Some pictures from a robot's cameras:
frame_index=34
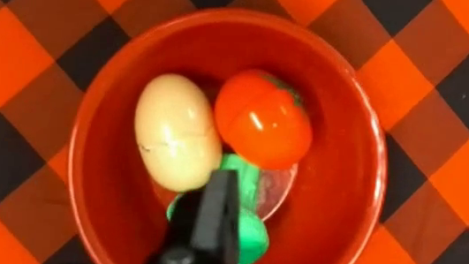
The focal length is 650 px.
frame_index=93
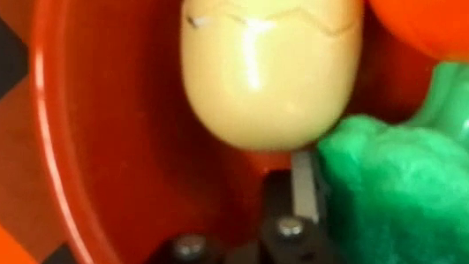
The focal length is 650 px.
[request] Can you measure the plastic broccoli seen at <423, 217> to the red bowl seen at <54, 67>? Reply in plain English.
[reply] That's roughly 8.9 cm.
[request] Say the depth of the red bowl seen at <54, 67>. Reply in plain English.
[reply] Close to 15.0 cm.
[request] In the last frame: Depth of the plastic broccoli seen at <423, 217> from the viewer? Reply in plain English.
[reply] 14.1 cm or so.
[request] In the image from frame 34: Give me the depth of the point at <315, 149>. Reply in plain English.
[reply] About 38.1 cm from the camera.
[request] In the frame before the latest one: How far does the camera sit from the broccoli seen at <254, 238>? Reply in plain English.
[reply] 34.5 cm from the camera.
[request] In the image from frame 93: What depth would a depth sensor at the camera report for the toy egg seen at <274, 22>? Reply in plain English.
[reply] That's 14.4 cm.
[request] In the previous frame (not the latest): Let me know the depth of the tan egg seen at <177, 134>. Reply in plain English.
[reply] 34.3 cm.
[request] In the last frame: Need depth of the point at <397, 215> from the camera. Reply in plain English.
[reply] It's 14.4 cm away.
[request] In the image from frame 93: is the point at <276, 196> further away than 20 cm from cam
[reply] No.
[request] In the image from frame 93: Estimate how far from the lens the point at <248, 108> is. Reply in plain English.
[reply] The point at <248, 108> sits about 14.8 cm away.
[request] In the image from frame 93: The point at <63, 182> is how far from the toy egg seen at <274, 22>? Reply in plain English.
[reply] Around 5.9 cm.
